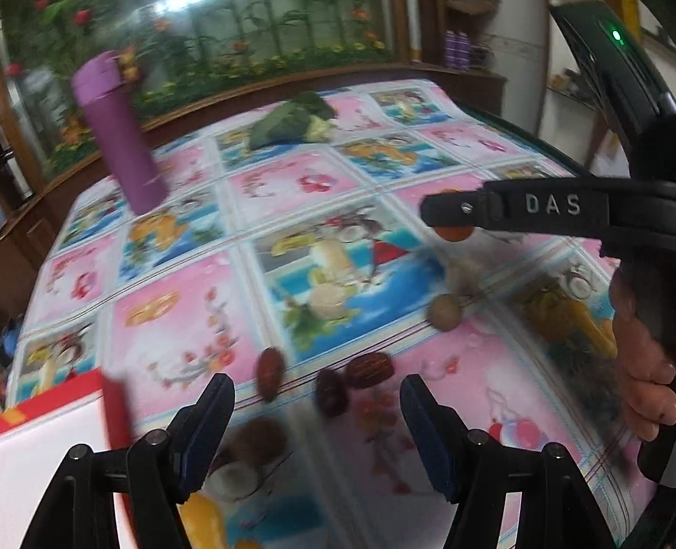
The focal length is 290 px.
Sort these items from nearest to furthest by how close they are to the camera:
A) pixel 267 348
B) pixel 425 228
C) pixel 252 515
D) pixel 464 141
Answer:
pixel 252 515, pixel 267 348, pixel 425 228, pixel 464 141

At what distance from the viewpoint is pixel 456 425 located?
77mm

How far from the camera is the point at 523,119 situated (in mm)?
1234

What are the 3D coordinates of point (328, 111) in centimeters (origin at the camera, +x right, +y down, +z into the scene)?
(-1.0, -24.2, 38.9)

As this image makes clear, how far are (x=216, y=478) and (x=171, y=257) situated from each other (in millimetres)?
203

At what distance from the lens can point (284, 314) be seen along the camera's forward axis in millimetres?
195

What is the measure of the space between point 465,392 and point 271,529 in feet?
0.42

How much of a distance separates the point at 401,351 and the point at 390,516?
95mm

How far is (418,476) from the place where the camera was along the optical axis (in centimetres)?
11.8

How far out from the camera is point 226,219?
0.925ft

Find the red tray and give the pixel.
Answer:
(33, 455)

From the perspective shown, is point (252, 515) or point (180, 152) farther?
point (180, 152)

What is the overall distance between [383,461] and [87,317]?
28.6 cm

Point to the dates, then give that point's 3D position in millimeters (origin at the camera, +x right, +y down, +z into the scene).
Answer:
(330, 397), at (-3, 62, 141)

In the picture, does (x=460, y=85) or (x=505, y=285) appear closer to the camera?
(x=505, y=285)

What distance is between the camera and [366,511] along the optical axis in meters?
0.11

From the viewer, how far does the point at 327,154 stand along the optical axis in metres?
0.36

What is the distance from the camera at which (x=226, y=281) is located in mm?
221

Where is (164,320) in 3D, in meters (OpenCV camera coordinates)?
(-0.134, 0.034, 0.199)
